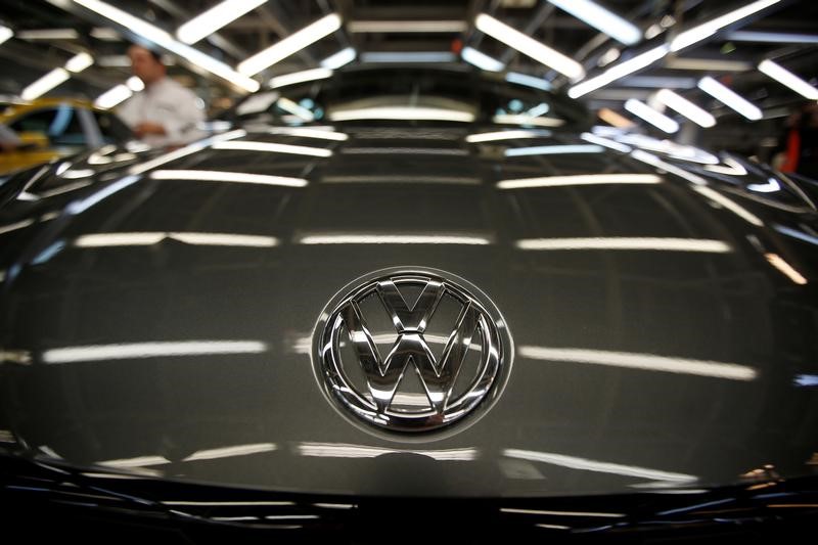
From the viewpoint of this photo, the blurred person in background at (160, 103) is 4.5 m away.
Of point (208, 269) and the car windshield at (408, 97), the more distant from the viewpoint is the car windshield at (408, 97).
Straight-line distance, the blurred person in background at (160, 103) to the car windshield at (408, 97): 2.1 m.
From the look of it, point (539, 274) is 1.7 m from the camera.
